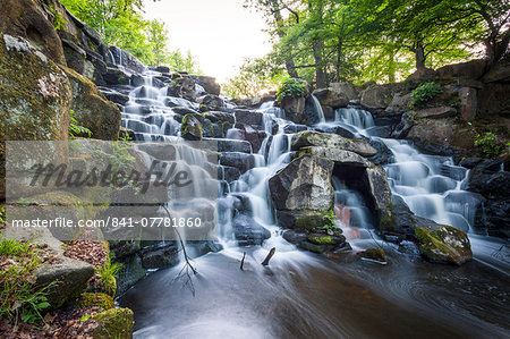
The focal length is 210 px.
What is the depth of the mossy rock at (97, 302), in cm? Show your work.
Edges: (78, 299), (115, 304)
Physical size ≈ 35.7 cm
Apparent size = √((115 - 78)² + (304 - 299)²) = 37 px
Depth = focal length · physical size / apparent size = 210 · 35.7 / 37 = 202.6 cm
